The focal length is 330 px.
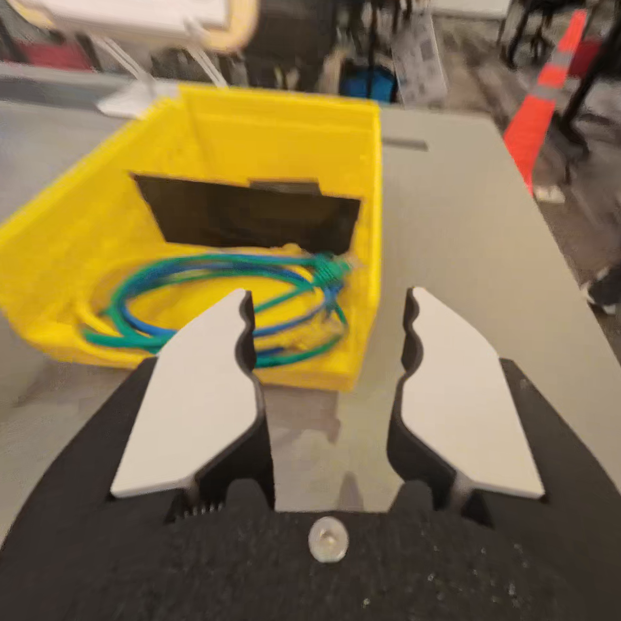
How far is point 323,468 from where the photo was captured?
0.205 m

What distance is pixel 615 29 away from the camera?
1.815 meters

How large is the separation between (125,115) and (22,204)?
0.856 ft

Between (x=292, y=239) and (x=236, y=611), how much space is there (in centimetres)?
29.1

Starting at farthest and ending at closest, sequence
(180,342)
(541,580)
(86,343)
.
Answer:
(86,343)
(180,342)
(541,580)

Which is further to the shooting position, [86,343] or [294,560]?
[86,343]

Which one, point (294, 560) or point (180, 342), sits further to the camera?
point (180, 342)

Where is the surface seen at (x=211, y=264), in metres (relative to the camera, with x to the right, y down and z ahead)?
(-0.084, -0.039, 0.288)

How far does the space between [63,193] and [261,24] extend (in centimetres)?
187.3

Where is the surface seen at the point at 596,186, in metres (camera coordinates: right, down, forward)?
(1.631, -0.701, 1.749)

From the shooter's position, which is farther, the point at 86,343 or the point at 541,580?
the point at 86,343

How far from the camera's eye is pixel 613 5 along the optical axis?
137.43 inches

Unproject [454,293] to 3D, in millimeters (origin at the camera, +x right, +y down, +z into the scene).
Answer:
(141, -16, 306)

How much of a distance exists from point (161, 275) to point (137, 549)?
0.808 ft

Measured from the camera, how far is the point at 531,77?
3112 millimetres

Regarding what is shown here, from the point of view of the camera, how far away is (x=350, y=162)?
37.6cm

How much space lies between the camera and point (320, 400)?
0.772ft

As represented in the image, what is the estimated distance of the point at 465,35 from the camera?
14.161ft

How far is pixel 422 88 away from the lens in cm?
204.0

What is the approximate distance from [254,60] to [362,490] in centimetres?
210.7

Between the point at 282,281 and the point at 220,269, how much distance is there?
0.183ft

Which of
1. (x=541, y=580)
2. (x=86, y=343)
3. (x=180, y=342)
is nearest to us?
(x=541, y=580)

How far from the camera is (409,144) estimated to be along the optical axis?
521 millimetres
